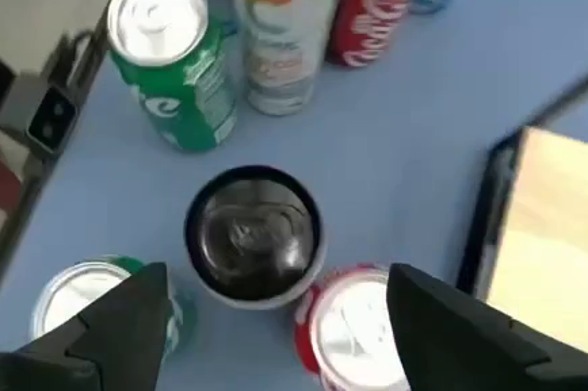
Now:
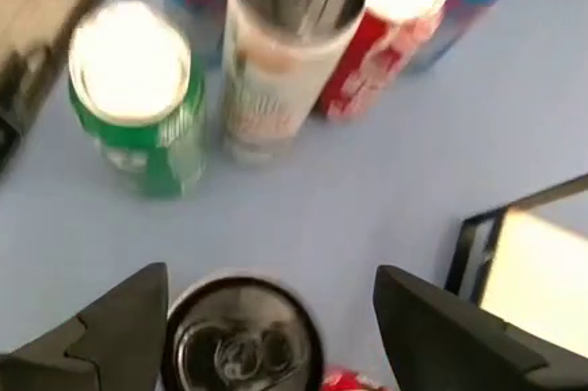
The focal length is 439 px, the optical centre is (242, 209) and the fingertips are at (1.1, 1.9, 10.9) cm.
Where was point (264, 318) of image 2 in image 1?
[270, 200]
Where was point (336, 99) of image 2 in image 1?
[348, 40]
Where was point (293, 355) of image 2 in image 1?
[297, 227]
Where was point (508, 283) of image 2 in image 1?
[530, 197]
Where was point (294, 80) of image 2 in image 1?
[299, 11]
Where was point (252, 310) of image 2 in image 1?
[261, 194]
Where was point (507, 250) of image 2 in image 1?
[527, 167]
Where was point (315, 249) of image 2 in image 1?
[345, 187]
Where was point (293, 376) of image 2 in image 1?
[298, 247]
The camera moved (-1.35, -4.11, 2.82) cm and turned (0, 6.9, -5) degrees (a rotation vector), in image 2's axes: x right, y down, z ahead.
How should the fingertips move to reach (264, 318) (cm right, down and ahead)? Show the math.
Same point in image 1: (270, 200)
Lens distortion: small
Corrected for the turn = (270, 200) rotated by (0, -6.9, 5) degrees = (218, 200)
Parallax in y = 200 - 318 = -118 px
Pixels from centre = 200 - 209 = -9 px
Depth = (focal length · move down - pixels from centre · move ahead) / parallax = (439 · (-4.11) - (-9) · 2.82) / (-118) = (-1804.29 - (-25.38)) / (-118) = -1778.91 / (-118) = 15.1 cm
Right of the camera = (x - centre x) · depth / focal length = (264 - 242) · 15.1 / 439 = 0.8 cm
Down from the camera = (y - centre y) · depth / focal length = (318 - 209) · 15.1 / 439 = 3.7 cm
Offset = (right, down, depth) - fingertips = (0.8, 3.7, 15.1) - (1.1, 1.9, 10.9) = (-0.3, 1.8, 4.2) cm
Would the fingertips close on that exact spot? no
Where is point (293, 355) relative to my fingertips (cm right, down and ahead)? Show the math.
Same point in image 1: (297, 227)
Lens distortion: small
Corrected for the turn = (297, 227) rotated by (0, -6.9, 5) degrees = (242, 229)
Parallax in y = 229 - 355 = -126 px
Pixels from centre = 229 - 209 = 20 px
Depth = (focal length · move down - pixels from centre · move ahead) / parallax = (439 · (-4.11) - 20 · 2.82) / (-126) = (-1804.29 - 56.4) / (-126) = -1860.69 / (-126) = 14.8 cm
Right of the camera = (x - centre x) · depth / focal length = (293 - 242) · 14.8 / 439 = 1.7 cm
Down from the camera = (y - centre y) · depth / focal length = (355 - 209) · 14.8 / 439 = 4.9 cm
Offset = (right, down, depth) - fingertips = (1.7, 4.9, 14.8) - (1.1, 1.9, 10.9) = (0.6, 3.0, 3.9) cm
Would the fingertips close on that exact spot? no
